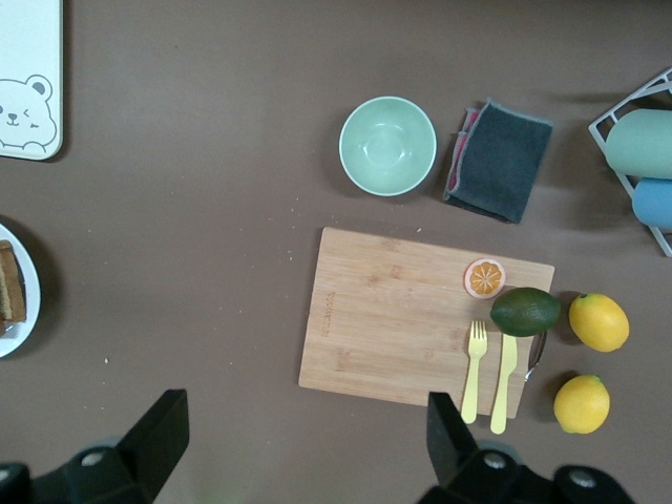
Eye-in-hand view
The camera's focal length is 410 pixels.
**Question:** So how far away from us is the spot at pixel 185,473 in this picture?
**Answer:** Roughly 640mm.

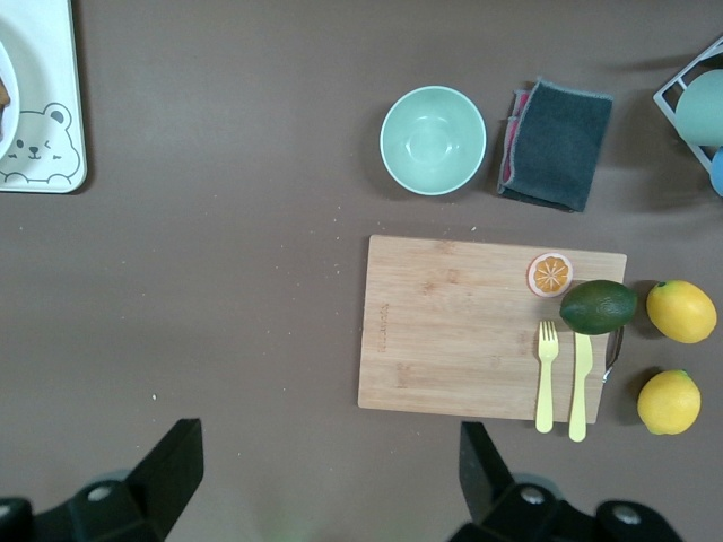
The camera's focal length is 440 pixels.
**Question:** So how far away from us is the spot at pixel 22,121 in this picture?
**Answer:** Roughly 553mm.

